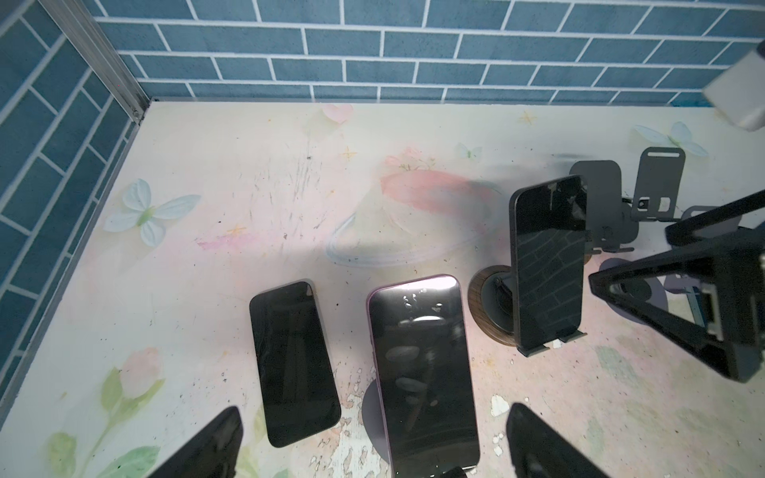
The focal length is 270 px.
(1) Suppose the image were accidentally flipped horizontally. Would the purple phone at (x=422, y=373) then show up to the left or right of the black phone at (x=294, y=363)?
Solution: left
(2) If a vertical line is drawn on the image halfway between the purple phone at (x=422, y=373) and the black phone at (x=294, y=363), is the purple phone at (x=422, y=373) to its right or left?
Solution: right
